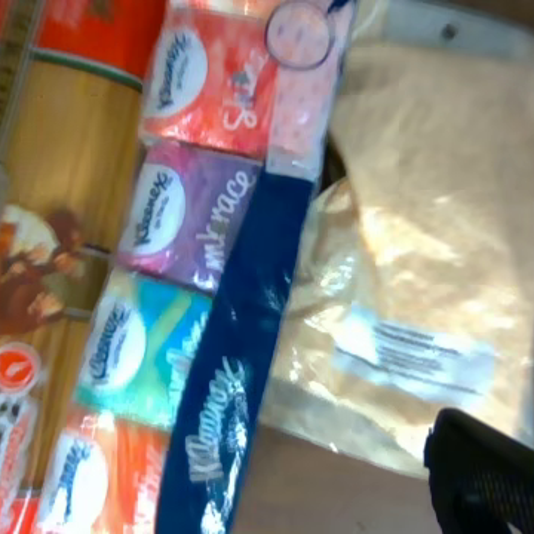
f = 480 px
<question>If someone said the pale pouch is to the right of the spaghetti pack in this photo, would they be wrong?</question>
<answer>no</answer>
<question>If this photo were mirrored horizontally, would the pale pouch appear to the right or left of the spaghetti pack?</question>
<answer>left</answer>
